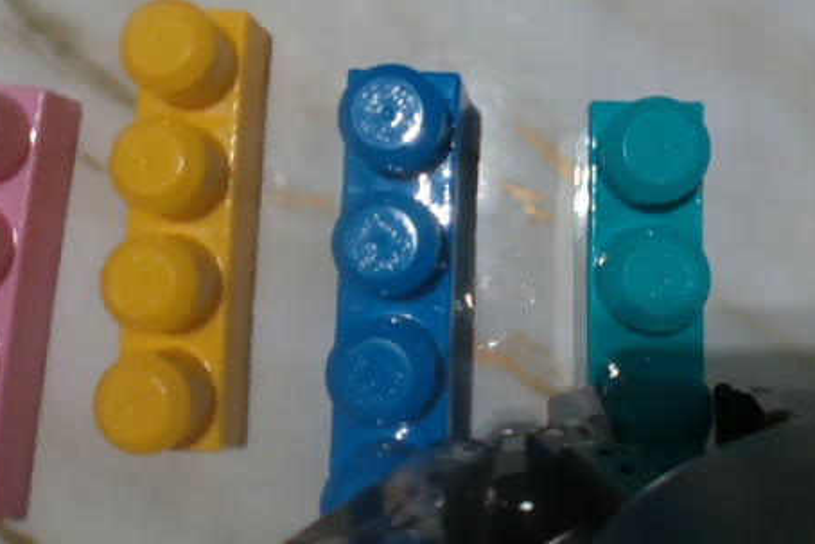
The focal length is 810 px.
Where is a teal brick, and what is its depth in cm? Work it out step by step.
Location: (647, 268)
Endpoints: (587, 282), (709, 281)
Apparent size = sqrt((709 - 587)**2 + (282 - 281)**2) = 122 px
True size ~ 2.8 cm
Depth = focal length * true size / apparent size = 810 * 2.8 / 122 = 18.6 cm
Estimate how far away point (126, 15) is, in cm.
26.0
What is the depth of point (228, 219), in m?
0.236
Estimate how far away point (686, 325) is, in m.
0.190
